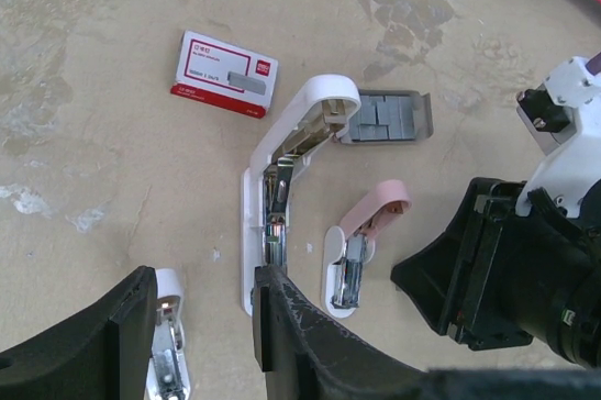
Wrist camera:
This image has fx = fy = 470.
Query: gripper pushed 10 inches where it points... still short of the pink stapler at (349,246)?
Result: no
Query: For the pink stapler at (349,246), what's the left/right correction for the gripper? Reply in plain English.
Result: 3.5 inches to the right.
